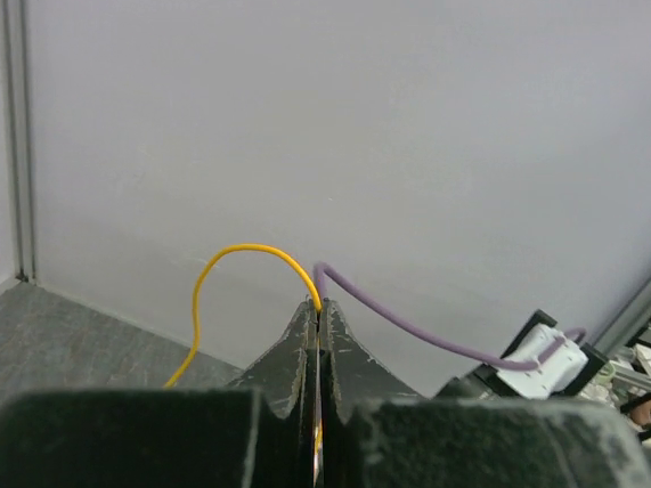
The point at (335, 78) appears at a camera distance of 62cm.
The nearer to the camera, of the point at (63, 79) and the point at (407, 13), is the point at (407, 13).
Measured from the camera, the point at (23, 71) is 70cm away.
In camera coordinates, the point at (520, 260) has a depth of 68cm.
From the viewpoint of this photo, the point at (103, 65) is 68cm away.
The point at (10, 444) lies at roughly 3cm from the camera.
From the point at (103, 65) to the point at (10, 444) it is 78cm.
